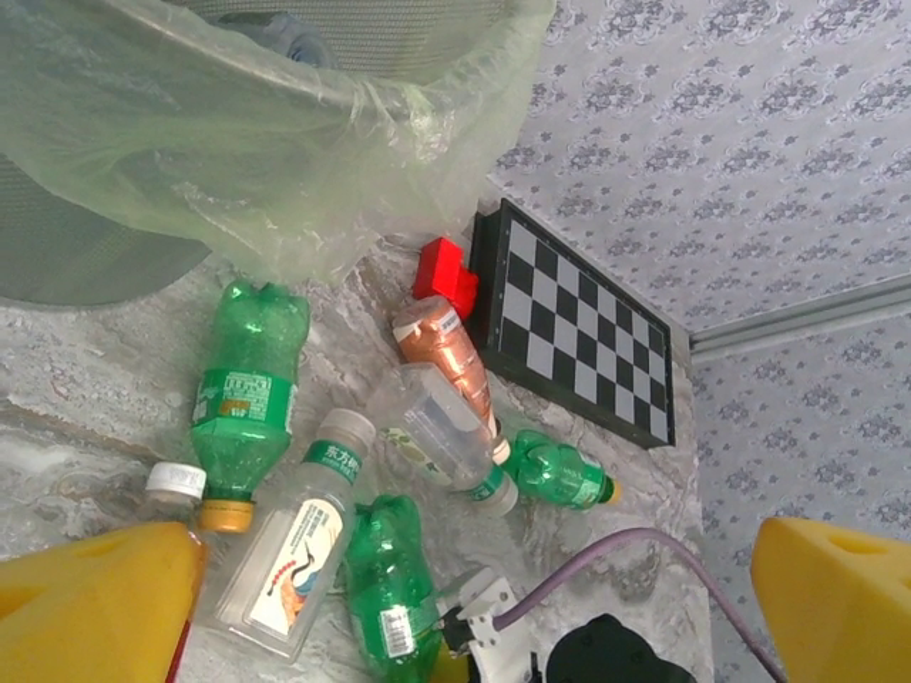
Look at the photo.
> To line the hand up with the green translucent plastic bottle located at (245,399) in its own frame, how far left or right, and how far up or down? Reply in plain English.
It's 135 mm to the left and 104 mm down.
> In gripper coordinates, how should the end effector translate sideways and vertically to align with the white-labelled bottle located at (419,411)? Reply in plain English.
The sideways and vertical offset from the gripper's axis to the white-labelled bottle located at (419,411) is 37 mm to the left and 156 mm down.
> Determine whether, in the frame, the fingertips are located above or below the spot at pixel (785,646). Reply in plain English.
The fingertips appear above the spot at pixel (785,646) in the frame.
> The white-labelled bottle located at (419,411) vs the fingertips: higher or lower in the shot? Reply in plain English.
The white-labelled bottle located at (419,411) is higher in the shot.
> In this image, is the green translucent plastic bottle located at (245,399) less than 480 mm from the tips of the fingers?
Yes.
